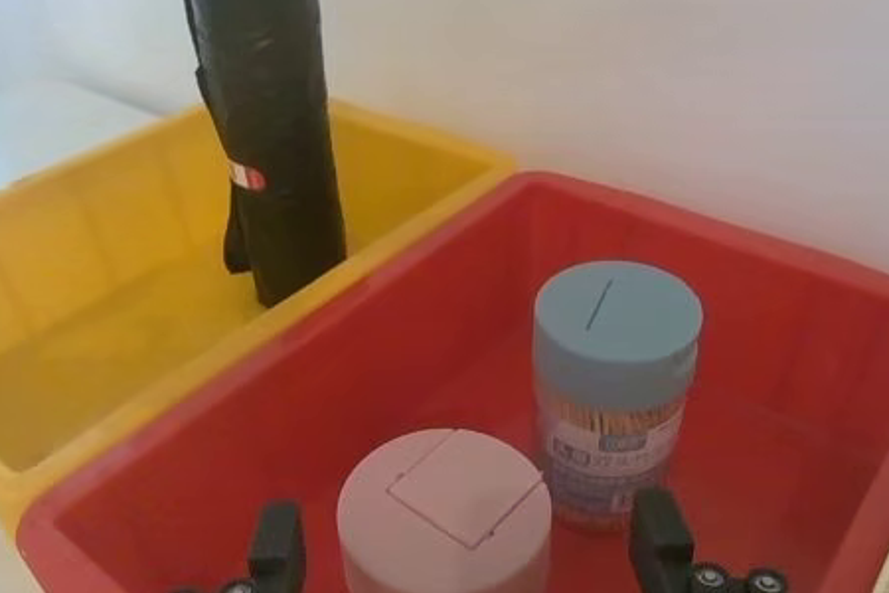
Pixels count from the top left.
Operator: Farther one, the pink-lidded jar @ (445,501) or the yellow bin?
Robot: The yellow bin.
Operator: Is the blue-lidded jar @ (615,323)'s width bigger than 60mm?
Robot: Nope.
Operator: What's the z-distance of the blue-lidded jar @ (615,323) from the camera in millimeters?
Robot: 224mm.
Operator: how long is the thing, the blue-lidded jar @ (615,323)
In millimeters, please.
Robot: 82mm.
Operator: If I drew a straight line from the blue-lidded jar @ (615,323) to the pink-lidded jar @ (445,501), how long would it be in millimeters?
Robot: 82mm.
